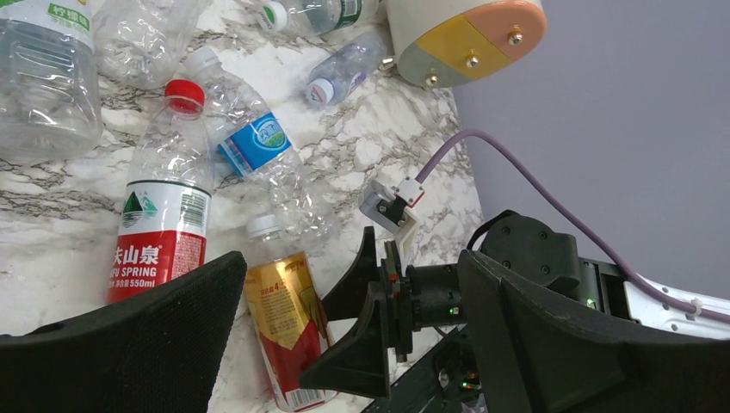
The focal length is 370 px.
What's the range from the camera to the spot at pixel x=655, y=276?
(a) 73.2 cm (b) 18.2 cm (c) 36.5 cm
a
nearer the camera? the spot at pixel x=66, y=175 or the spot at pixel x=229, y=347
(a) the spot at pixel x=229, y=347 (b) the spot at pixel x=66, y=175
b
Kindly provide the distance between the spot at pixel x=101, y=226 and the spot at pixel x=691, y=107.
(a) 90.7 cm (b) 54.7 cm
a
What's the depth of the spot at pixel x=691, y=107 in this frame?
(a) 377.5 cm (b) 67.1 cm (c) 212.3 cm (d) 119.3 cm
b
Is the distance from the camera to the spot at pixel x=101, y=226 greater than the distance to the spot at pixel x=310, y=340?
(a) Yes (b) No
b
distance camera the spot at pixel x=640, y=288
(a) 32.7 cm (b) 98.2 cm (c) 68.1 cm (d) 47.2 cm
a
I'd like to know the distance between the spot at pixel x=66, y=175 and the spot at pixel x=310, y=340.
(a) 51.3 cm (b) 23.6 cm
b
